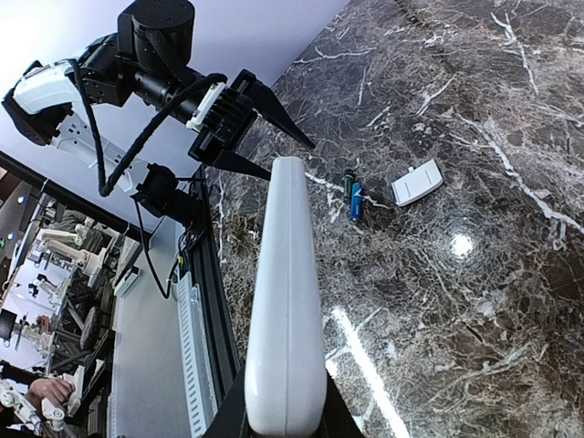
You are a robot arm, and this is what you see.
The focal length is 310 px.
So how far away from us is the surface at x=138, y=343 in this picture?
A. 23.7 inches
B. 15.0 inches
A

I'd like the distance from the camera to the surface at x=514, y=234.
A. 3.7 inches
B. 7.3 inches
B

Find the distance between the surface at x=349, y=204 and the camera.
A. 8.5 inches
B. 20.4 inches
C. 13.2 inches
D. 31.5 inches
C

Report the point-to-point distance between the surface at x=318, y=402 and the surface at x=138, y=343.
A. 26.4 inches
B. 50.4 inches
A

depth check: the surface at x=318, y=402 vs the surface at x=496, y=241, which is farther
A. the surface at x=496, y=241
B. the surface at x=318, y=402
A

